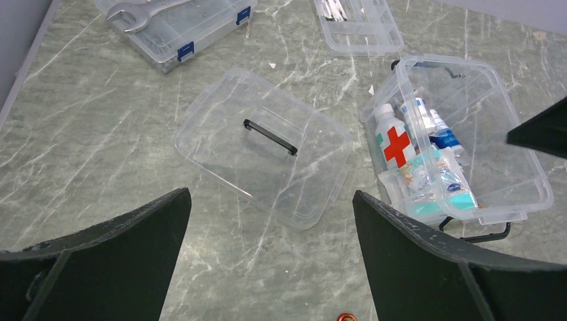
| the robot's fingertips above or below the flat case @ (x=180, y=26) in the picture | below |
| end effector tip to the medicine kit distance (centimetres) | 42.1 |
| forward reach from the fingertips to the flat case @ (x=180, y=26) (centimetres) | 32.5 |
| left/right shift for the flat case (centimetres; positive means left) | 14.2 |
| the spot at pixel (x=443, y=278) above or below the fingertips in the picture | below |
